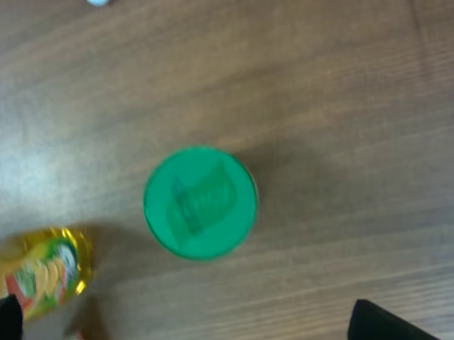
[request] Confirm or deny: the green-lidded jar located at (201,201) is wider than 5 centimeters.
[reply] Yes
